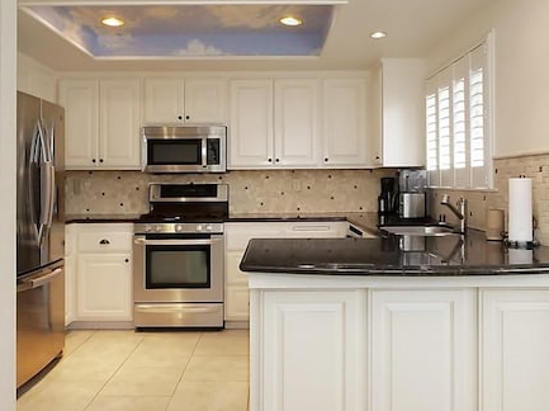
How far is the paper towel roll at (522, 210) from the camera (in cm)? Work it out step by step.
Edges: (519, 177), (520, 244)
Real size ≈ 31.6 cm
Size in pixels = sqrt((520 - 519)^2 + (244 - 177)^2) = 67 px
Focal length ≈ 620 px
Distance from the camera = focal length * real size / size in pixels = 620 * 31.6 / 67 = 292.4 cm
